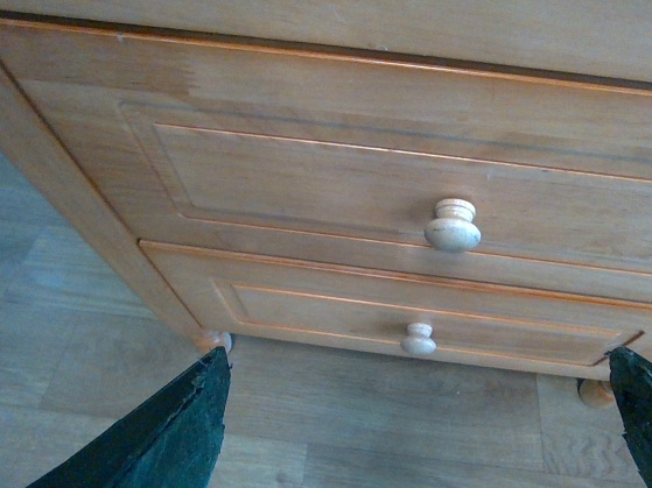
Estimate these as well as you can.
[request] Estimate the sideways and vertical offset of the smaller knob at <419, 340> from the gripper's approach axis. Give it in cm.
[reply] Right 2.4 centimetres and down 14.9 centimetres
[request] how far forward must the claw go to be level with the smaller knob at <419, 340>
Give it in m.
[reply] Roughly 0.182 metres
